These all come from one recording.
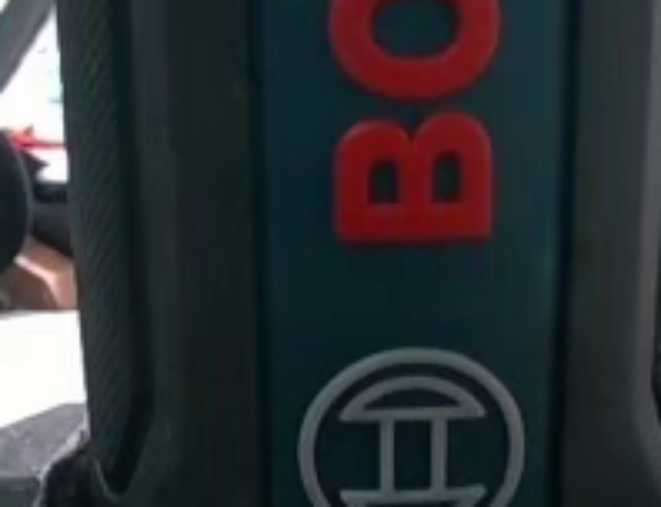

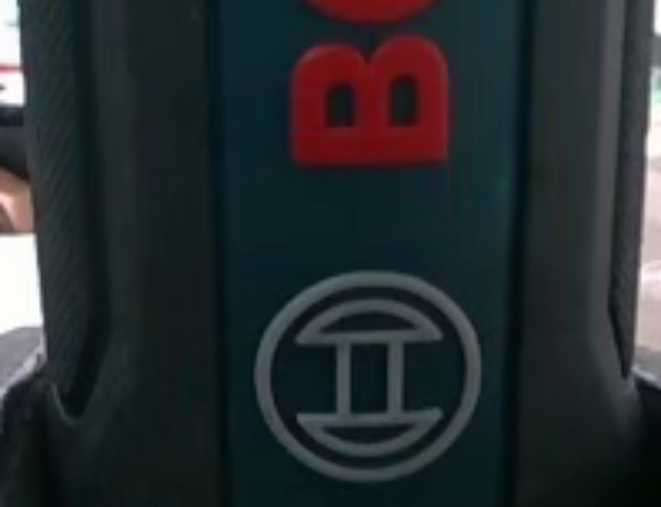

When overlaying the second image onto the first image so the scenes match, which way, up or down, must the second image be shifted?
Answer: down
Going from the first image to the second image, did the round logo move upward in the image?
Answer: yes
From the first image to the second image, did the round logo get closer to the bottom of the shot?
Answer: no
